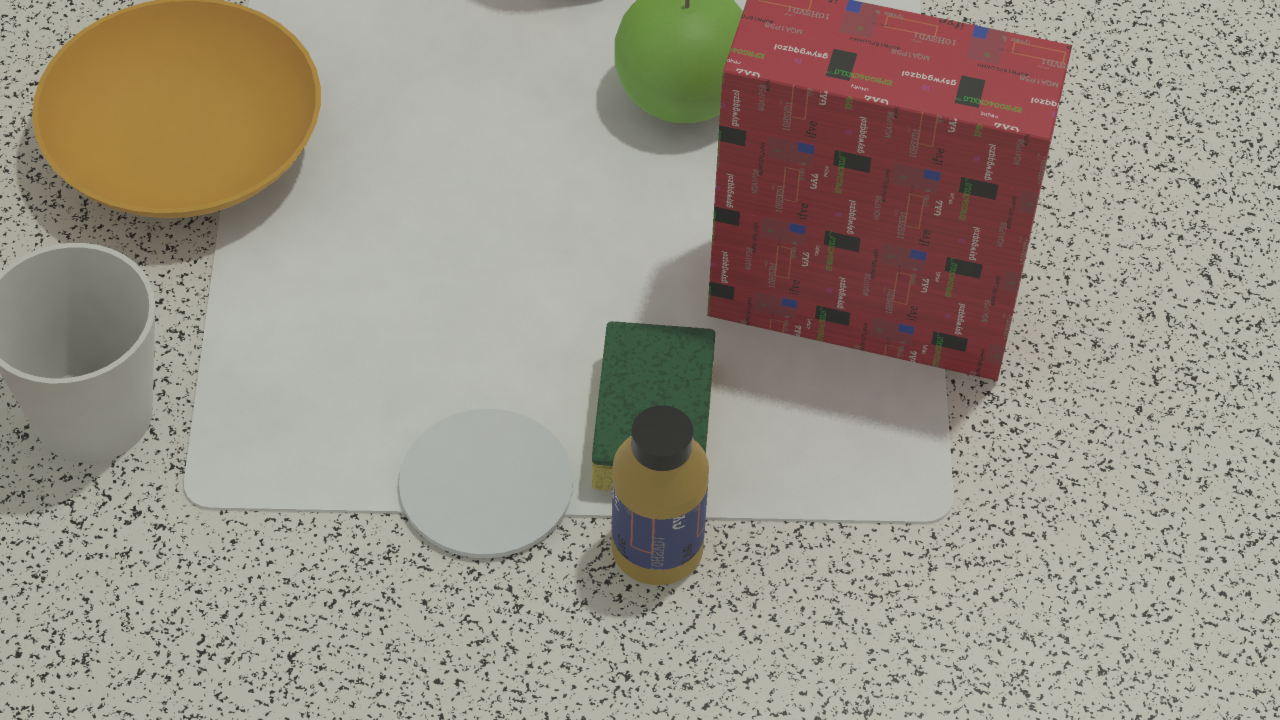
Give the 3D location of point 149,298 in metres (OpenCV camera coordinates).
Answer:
(-0.249, -0.031, 1.343)

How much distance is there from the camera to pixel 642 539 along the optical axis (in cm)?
131.9

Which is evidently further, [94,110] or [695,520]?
[94,110]

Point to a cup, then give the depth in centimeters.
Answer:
[75,335], 140.5 centimeters

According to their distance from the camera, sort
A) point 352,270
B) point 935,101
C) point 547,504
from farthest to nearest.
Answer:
point 352,270
point 547,504
point 935,101

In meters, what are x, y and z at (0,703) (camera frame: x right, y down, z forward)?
(-0.316, 0.170, 1.308)

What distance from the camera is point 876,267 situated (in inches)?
54.34

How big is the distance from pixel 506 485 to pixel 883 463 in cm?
20.0

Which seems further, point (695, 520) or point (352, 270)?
point (352, 270)

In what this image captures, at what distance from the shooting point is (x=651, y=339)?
140.6 centimetres

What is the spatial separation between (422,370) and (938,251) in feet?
0.941

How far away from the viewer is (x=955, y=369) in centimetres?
143.2

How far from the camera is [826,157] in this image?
4.336ft

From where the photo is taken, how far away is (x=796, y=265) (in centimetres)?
139.7

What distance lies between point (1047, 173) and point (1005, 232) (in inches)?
7.91

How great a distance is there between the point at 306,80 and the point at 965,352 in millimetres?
408

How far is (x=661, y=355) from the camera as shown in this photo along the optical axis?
55.10 inches

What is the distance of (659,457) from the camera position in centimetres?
127.3

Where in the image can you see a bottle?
(659, 498)
